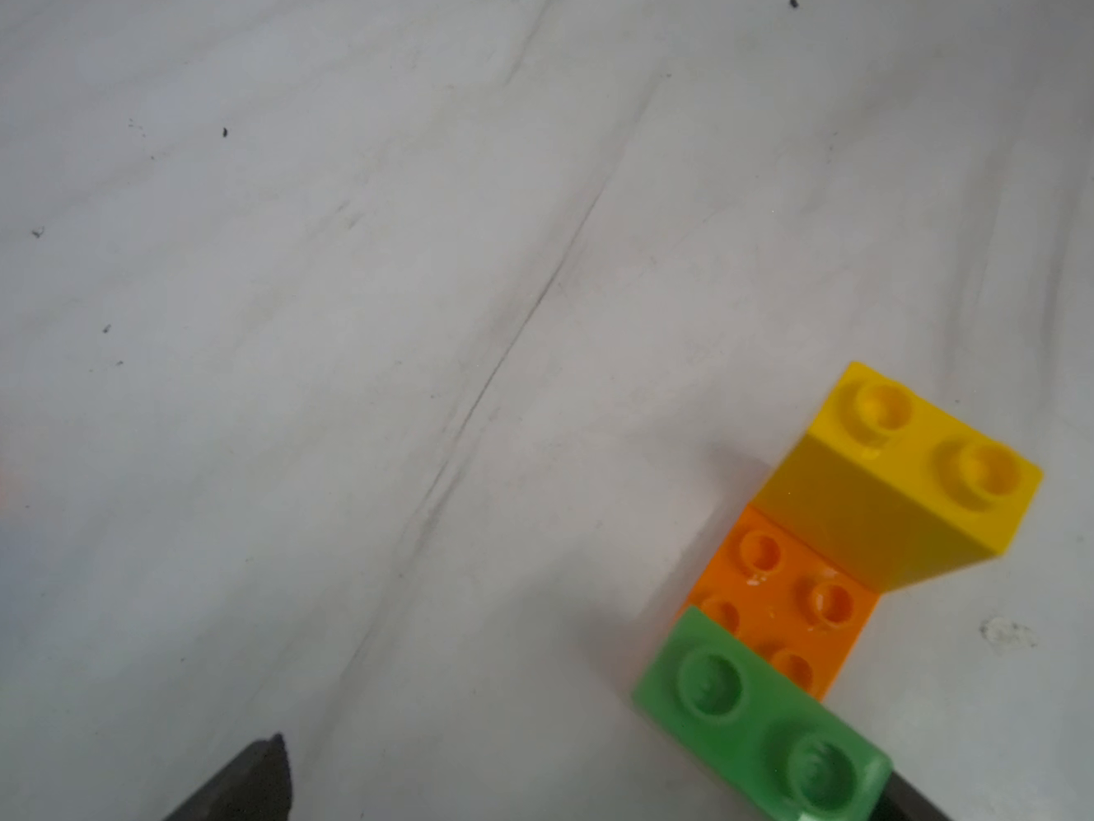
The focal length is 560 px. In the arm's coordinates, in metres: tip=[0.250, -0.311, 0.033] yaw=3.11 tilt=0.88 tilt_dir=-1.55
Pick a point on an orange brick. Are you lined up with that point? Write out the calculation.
Orange brick: pixel (769, 590)
Spot straight below the gripper: (563, 763)
Gap right in the picture ≈ 0.041 m
Gap up in the picture ≈ 0.030 m
Picture right, in the arm's axes = (cos(yaw), sin(yaw)) = (cos(3.11), sin(3.11)) = (-1.000, 0.032)
Picture up, in the arm's axes = (-sin(yaw), cos(yaw)) = (-0.032, -1.000)
Move = gap right · picture right + gap up · picture up = 0.041 · (-1.000, 0.032) + 0.030 · (-0.032, -1.000) = (-0.042, -0.029) m
Target = tip + move = (0.250, -0.311) + (-0.042, -0.029) = (0.208, -0.340) m
Distance to move = √((-0.042)² + (-0.029)²) = 0.051 m
Lined up (within 0.02 m)? 0.051 ≥ 0.02, so no
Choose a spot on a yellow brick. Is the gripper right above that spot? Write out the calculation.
Yellow brick: pixel (895, 487)
Spot straight below the gripper: (563, 763)
Gap right in the picture ≈ 0.052 m
Gap up in the picture ≈ 0.038 m
Picture right, in the arm's axes = (cos(yaw), sin(yaw)) = (cos(3.11), sin(3.11)) = (-1.000, 0.032)
Picture up, in the arm's axes = (-sin(yaw), cos(yaw)) = (-0.032, -1.000)
Move = gap right · picture right + gap up · picture up = 0.052 · (-1.000, 0.032) + 0.038 · (-0.032, -1.000) = (-0.053, -0.036) m
Target = tip + move = (0.250, -0.311) + (-0.053, -0.036) = (0.197, -0.347) m
Distance to move = √((-0.053)² + (-0.036)²) = 0.064 m
Lined up (within 0.02 m)? 0.064 ≥ 0.02, so no
